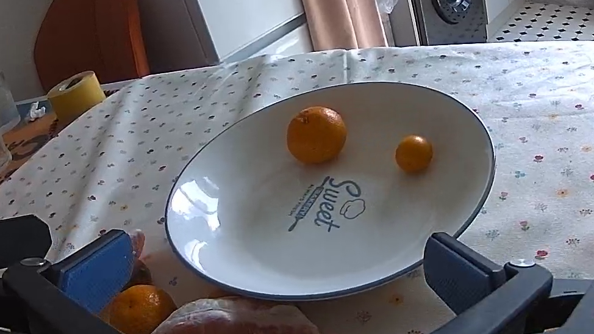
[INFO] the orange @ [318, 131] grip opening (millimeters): 43
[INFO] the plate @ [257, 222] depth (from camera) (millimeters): 293
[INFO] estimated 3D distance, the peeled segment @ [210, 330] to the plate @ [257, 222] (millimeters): 110
